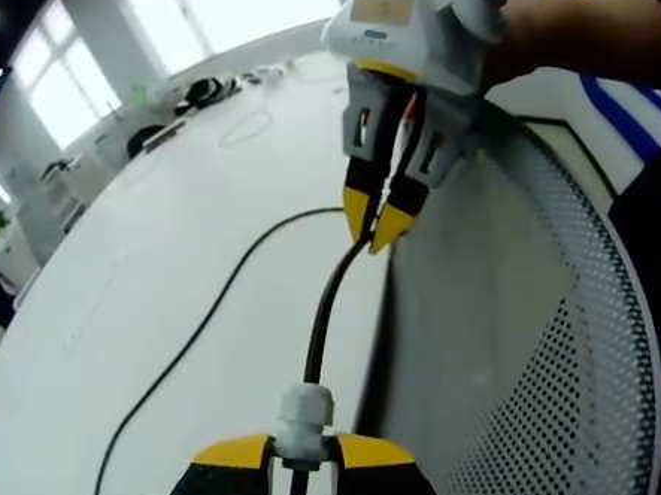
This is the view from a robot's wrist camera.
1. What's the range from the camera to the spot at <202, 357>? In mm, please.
368 mm
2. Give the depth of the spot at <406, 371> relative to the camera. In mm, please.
282 mm
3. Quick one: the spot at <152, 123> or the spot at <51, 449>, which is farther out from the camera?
the spot at <152, 123>
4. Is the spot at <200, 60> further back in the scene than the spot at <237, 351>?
yes
